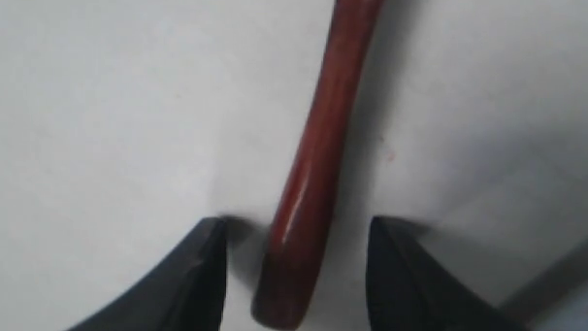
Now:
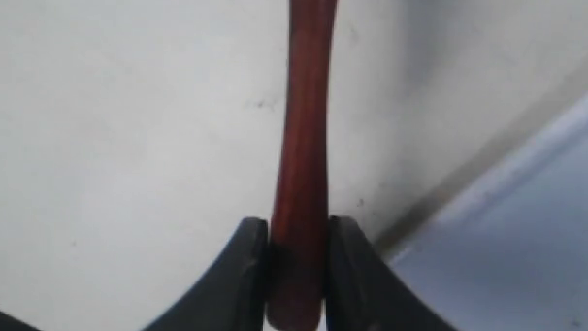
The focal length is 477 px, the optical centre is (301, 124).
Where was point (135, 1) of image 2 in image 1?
[142, 124]
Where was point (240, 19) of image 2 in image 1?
[258, 139]
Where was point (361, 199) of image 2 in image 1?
hidden
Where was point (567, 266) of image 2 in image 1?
out of view
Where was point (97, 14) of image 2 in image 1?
[102, 137]
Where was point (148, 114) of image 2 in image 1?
[160, 233]
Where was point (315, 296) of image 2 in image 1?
on the gripper
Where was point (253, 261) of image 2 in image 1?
on the gripper
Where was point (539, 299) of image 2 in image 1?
out of view
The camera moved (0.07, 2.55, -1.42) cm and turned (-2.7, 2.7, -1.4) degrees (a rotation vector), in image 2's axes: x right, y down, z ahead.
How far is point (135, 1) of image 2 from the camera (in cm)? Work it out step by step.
In image 1: (142, 124)
Lens distortion: small
Corrected for the turn = (142, 124) rotated by (2.7, -2.7, 1.4) degrees = (117, 97)
Shift in y = 97 - 1 = 96 px
Pixels from centre = 97 - 124 = -27 px
Depth = (focal length * move down - pixels from centre * move ahead) / shift = (477 * 2.55 - (-27) * (-1.42)) / 96 = (1216.35 - 38.34) / 96 = 1178.01 / 96 = 12.3 cm
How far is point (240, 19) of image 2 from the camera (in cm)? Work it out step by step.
In image 1: (258, 139)
Lens distortion: small
Corrected for the turn = (258, 139) rotated by (2.7, -2.7, 1.4) degrees = (235, 115)
Shift in y = 115 - 19 = 96 px
Pixels from centre = 115 - 124 = -9 px
Depth = (focal length * move down - pixels from centre * move ahead) / shift = (477 * 2.55 - (-9) * (-1.42)) / 96 = (1216.35 - 12.78) / 96 = 1203.57 / 96 = 12.5 cm
